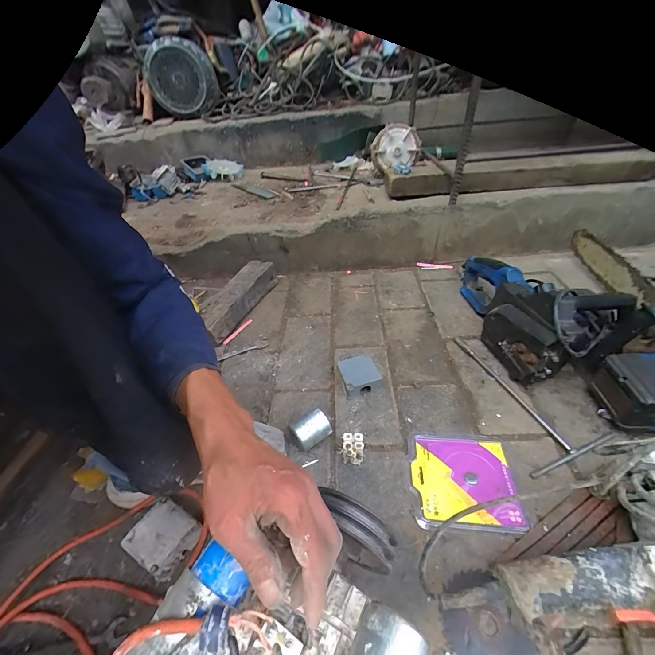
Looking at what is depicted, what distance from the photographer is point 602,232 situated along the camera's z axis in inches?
35.62

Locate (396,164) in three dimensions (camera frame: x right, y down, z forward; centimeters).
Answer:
(22.1, -52.3, 102.1)

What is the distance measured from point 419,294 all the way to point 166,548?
0.757 meters

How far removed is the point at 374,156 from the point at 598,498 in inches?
44.24

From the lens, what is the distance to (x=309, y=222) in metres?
0.957

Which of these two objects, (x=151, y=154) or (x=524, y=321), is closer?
(x=524, y=321)

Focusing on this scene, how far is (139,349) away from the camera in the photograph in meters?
0.313

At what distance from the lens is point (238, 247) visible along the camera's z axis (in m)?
0.965

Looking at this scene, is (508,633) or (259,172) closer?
(508,633)

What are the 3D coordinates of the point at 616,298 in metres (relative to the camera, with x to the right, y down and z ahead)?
(0.502, -0.050, 0.554)

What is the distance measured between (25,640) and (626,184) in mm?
1520

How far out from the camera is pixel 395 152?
1069 mm

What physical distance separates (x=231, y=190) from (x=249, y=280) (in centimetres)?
53.2

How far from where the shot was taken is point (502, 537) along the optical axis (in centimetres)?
43.9

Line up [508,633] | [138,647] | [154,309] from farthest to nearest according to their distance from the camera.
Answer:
[508,633]
[154,309]
[138,647]

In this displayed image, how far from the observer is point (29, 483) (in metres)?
0.540

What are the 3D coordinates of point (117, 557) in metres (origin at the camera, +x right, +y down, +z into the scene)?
(-0.296, 0.324, 0.450)

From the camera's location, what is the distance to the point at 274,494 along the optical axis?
23.8 cm

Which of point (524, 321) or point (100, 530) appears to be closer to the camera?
point (100, 530)

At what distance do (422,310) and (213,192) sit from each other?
0.901 metres

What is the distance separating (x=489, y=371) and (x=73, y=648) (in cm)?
74.7

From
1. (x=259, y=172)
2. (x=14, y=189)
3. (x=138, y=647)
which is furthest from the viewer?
(x=259, y=172)

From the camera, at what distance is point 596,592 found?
31.9 cm
